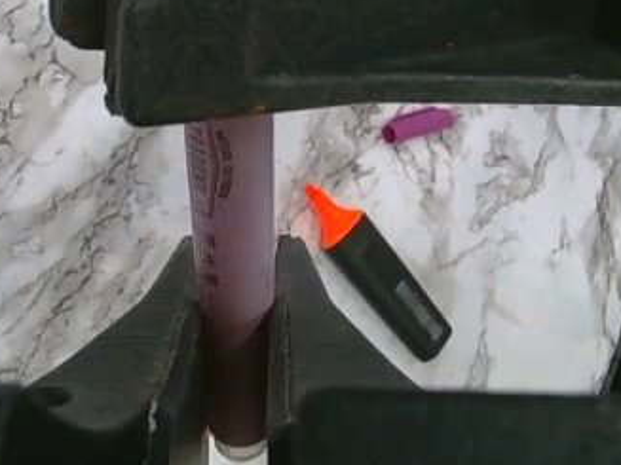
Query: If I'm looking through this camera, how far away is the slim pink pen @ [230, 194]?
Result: Measured from the camera, the slim pink pen @ [230, 194] is 9.4 cm away.
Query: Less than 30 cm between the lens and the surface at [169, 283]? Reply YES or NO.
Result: YES
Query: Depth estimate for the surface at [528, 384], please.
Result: The distance from the camera to the surface at [528, 384] is 39.4 cm.
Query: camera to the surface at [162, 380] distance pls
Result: The surface at [162, 380] sits 8.2 cm from the camera.
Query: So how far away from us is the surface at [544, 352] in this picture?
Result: Seen from the camera, the surface at [544, 352] lies at a depth of 40.5 cm.
